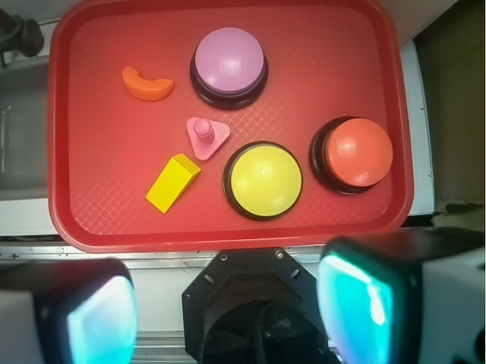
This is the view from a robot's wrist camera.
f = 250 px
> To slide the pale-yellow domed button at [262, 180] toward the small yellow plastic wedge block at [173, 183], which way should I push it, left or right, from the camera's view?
Left
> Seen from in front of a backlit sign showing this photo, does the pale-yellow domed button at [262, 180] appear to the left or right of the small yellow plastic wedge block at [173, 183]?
Right
